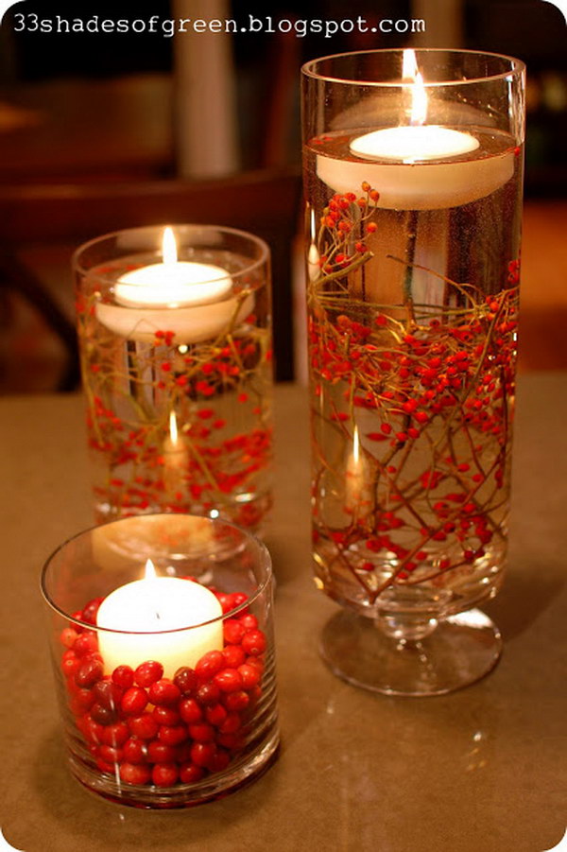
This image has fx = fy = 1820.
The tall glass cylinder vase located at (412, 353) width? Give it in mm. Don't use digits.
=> eighty-six millimetres
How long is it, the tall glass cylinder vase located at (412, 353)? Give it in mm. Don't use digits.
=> two hundred eighty millimetres
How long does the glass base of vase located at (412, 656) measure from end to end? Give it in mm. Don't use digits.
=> eighty-five millimetres
